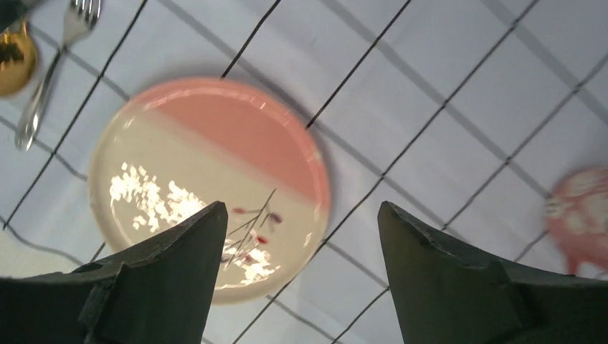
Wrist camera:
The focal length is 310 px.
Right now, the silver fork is 25 cm from the gripper tips.
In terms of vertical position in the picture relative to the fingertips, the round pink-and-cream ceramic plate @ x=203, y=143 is further up.
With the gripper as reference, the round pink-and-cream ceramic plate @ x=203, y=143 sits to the left.
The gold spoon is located 27 cm from the end effector's fingertips.
